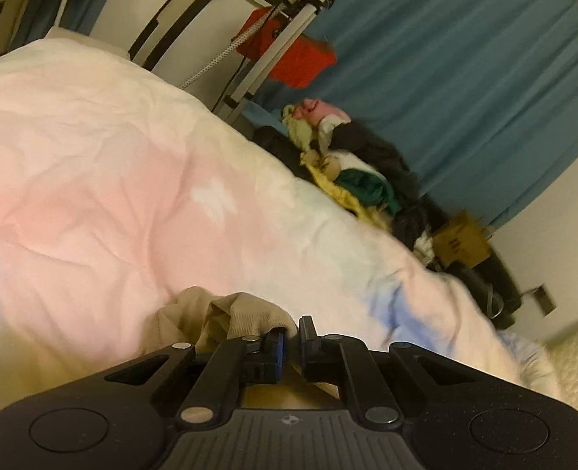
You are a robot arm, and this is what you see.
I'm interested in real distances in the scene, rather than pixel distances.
Can you measure the spot at [353, 71] to the spot at [180, 194]?
Answer: about 50 in
need distance the spot at [275, 206] to the spot at [347, 103]
Answer: about 45 in
Could you estimate how far the spot at [180, 194] is from the camera?
Answer: about 12 in
Find the depth of the spot at [275, 206].
Answer: about 18 in
Distance from camera to the spot at [353, 71]: does it exceed 100 in? (Y/N)
Answer: N
Looking at this photo, what's the depth of the spot at [347, 103]?
Answer: about 55 in
